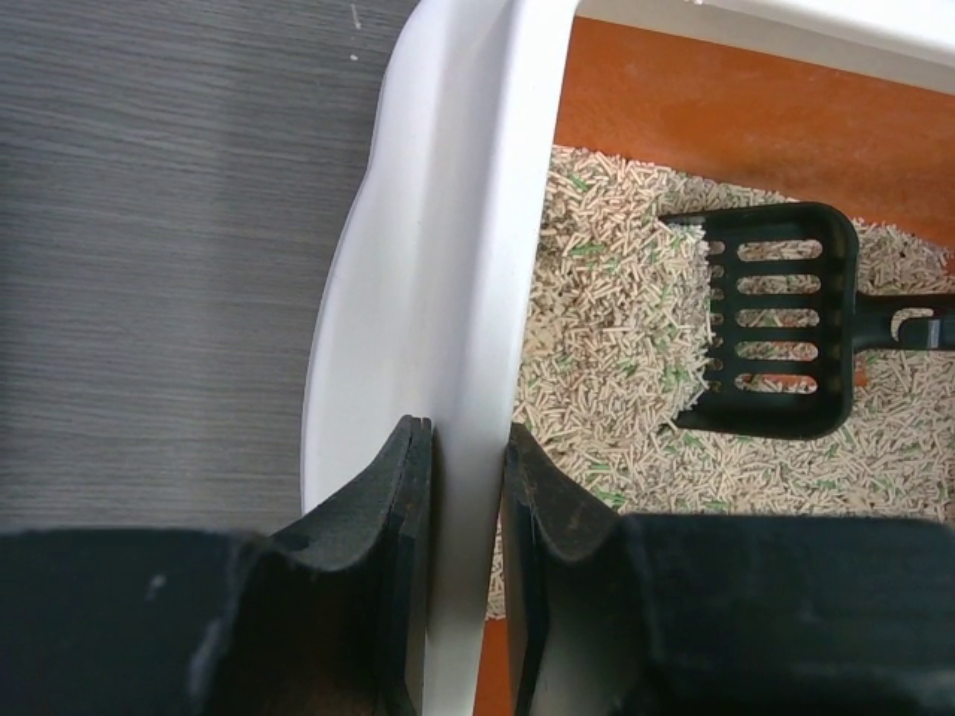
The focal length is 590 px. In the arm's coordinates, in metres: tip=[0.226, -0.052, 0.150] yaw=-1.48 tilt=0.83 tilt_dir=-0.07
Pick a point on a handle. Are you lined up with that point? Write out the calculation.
Handle: at (927, 331)
Where the gripper would land if lowered vertically: (465, 432)
Offset right in the picture ≈ 0.197 m
Offset up in the picture ≈ 0.025 m
Picture right, in the arm's axes = (cos(yaw), sin(yaw)) = (cos(-1.48), sin(-1.48)) = (0.091, -0.996)
Picture up, in the arm's axes = (-sin(yaw), cos(yaw)) = (0.996, 0.091)
Move = offset right × picture right + offset up × picture up = 0.197 × (0.091, -0.996) + 0.025 × (0.996, 0.091) = (0.043, -0.194) m
New position = tip + move = (0.226, -0.052) + (0.043, -0.194) = (0.269, -0.246) m
Length of the move = √(0.043² + (-0.194)²) = 0.199 m
Lined up (within 0.02 m)? 0.199 ≥ 0.02, so no
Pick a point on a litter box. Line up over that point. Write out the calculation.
Litter box: at (816, 100)
Where the gripper would land if lowered vertically: (465, 432)
Offset right in the picture ≈ 0.125 m
Offset up in the picture ≈ 0.104 m
Picture right, in the arm's axes = (cos(yaw), sin(yaw)) = (cos(-1.48), sin(-1.48)) = (0.091, -0.996)
Picture up, in the arm's axes = (-sin(yaw), cos(yaw)) = (0.996, 0.091)
Move = offset right × picture right + offset up × picture up = 0.125 × (0.091, -0.996) + 0.104 × (0.996, 0.091) = (0.115, -0.115) m
New position = tip + move = (0.226, -0.052) + (0.115, -0.115) = (0.341, -0.167) m
Length of the move = √(0.115² + (-0.115)²) = 0.163 m
Lined up to begin with (within 0.02 m)? 0.163 ≥ 0.02, so no
